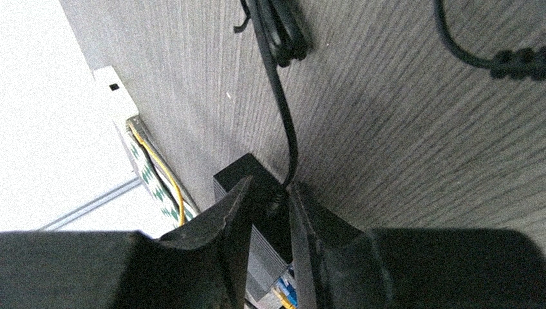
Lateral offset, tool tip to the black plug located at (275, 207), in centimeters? 0.4 cm right.
